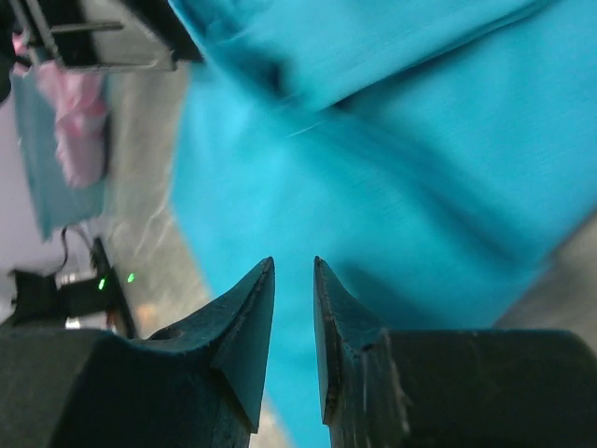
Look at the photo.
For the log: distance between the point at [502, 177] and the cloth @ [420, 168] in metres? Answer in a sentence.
Between the point at [502, 177] and the cloth @ [420, 168], the distance is 0.03 meters.
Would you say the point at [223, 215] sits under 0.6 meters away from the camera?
Yes.
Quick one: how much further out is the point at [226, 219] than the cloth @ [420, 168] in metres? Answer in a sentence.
The distance from the camera to the point at [226, 219] exceeds that to the cloth @ [420, 168] by 0.11 meters.
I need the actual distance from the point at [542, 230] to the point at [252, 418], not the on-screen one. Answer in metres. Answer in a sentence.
From the point at [542, 230] to the point at [252, 418] it is 0.10 meters.
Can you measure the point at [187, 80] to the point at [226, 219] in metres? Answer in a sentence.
Going straight from the point at [187, 80] to the point at [226, 219] covers 0.12 meters.
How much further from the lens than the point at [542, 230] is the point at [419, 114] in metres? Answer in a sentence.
Relative to the camera, the point at [419, 114] is deeper than the point at [542, 230] by 0.02 meters.
